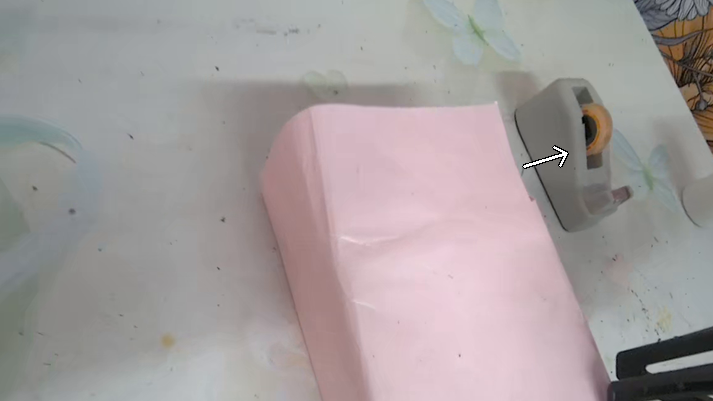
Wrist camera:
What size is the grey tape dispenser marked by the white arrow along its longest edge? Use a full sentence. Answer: Taking its longest dimension, the grey tape dispenser marked by the white arrow measures about 11.5 centimeters.
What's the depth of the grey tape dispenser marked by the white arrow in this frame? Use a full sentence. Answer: The camera's distance to the grey tape dispenser marked by the white arrow comes out to 35.4 centimeters.
